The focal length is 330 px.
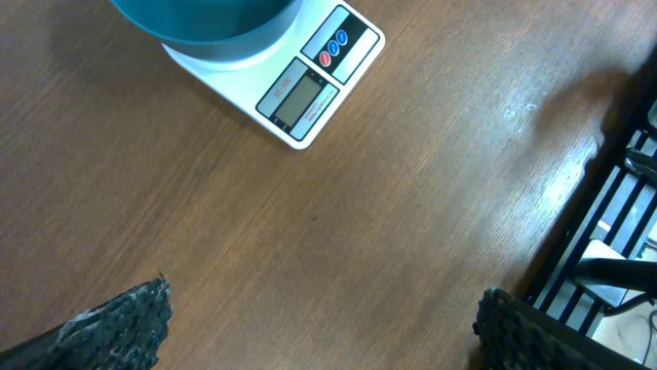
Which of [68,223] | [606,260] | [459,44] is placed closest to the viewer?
[606,260]

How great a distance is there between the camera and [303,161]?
0.336 meters

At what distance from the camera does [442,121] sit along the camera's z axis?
34.9 cm

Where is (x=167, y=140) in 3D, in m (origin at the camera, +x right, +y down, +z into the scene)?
(-0.162, -0.045, 0.333)

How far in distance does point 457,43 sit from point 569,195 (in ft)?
0.656

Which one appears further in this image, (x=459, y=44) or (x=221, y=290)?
(x=459, y=44)

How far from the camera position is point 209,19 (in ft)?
1.032

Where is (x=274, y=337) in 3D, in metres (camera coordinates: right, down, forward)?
(-0.051, 0.142, 0.311)

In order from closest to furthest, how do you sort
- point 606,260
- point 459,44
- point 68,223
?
point 606,260, point 68,223, point 459,44

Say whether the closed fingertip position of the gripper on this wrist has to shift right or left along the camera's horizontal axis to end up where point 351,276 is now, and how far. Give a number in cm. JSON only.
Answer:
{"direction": "right", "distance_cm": 2.3}

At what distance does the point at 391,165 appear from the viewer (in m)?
0.340

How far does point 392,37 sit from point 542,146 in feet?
0.649

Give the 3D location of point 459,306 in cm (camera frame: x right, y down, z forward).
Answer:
(12.7, 11.8, 32.3)

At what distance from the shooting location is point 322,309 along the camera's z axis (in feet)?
1.038

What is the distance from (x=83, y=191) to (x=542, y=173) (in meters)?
0.464

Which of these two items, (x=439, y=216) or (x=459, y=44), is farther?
(x=459, y=44)

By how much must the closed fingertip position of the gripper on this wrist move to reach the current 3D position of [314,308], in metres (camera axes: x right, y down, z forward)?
(-0.013, 0.083, 0.221)

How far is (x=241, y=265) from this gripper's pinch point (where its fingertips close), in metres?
0.242

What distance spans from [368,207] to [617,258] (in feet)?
0.733

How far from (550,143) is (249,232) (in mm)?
327

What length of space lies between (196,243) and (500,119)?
1.102ft

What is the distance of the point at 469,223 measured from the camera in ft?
1.099

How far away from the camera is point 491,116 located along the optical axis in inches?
13.90

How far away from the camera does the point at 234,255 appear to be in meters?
0.320

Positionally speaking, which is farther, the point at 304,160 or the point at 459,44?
the point at 459,44

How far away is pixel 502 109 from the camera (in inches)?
13.96

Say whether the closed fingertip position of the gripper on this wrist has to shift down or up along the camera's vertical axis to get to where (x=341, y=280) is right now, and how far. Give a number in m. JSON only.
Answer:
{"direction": "down", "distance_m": 0.057}
